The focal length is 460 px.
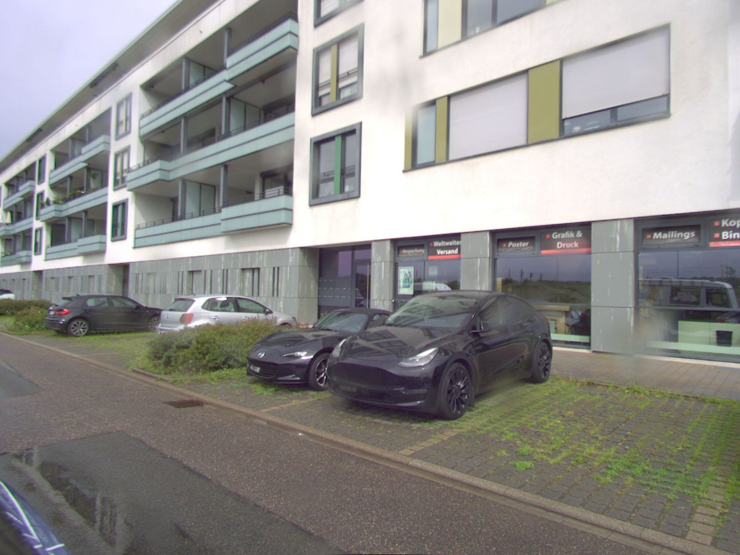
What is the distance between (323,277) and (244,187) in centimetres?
1212

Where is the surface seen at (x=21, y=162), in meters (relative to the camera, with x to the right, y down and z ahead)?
(-39.67, -12.80, 53.88)

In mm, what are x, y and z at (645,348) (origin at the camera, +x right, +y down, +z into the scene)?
(6193, 1561, 10193)

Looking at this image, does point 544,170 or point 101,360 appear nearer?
point 101,360

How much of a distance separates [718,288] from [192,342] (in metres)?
10.7

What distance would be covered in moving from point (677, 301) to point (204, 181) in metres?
24.4

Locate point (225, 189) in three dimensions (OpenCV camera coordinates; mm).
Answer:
(-7211, -4287, 23381)

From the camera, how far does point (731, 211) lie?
9.24 m

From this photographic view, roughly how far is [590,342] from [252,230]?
586 inches

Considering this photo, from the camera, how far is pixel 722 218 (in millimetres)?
9358

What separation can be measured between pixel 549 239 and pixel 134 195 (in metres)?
27.7

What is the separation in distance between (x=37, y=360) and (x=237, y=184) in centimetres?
1883

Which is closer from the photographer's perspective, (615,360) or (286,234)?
(615,360)

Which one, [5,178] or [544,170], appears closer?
[544,170]

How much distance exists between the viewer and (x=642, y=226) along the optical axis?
408 inches

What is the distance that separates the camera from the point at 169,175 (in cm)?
2726

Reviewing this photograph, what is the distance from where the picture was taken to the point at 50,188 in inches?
1805

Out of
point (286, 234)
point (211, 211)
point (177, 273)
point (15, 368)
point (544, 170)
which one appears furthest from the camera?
point (211, 211)

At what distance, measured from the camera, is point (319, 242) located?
697 inches

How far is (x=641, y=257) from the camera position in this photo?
1033 centimetres

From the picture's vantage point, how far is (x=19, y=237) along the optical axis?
56953 mm

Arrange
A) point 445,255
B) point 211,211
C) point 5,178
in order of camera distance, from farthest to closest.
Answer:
point 5,178 > point 211,211 > point 445,255

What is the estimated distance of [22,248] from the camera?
53123 mm
